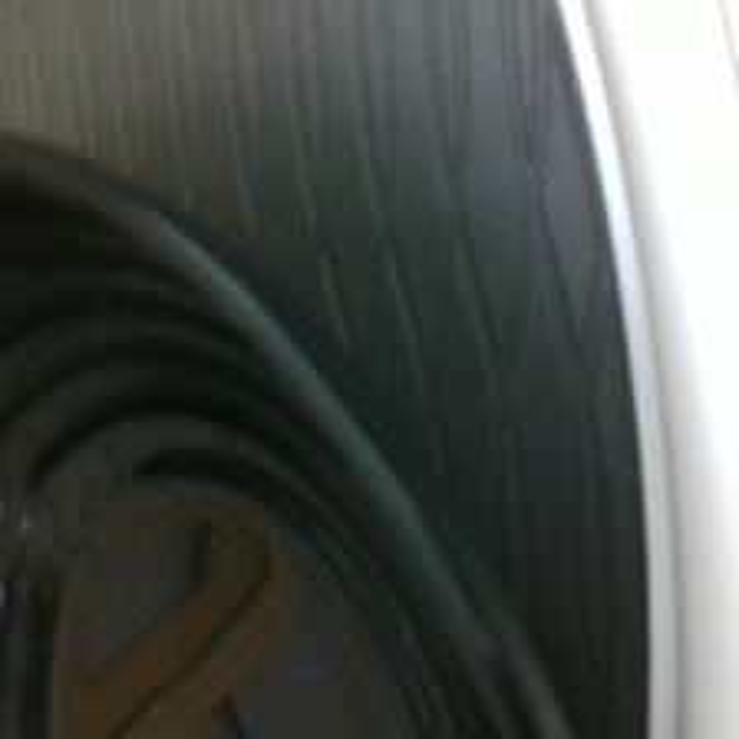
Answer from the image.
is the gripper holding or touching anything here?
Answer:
no gripper or held object clearly visible
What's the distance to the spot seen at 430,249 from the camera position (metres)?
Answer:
The depth is 0.106 meters.
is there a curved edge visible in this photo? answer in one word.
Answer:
yes
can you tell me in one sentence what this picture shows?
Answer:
a blurry close-up of a dark, patterned surface with a pale curved edge on the right and a round, ridged black part with a brownish raised shape at the lower left.
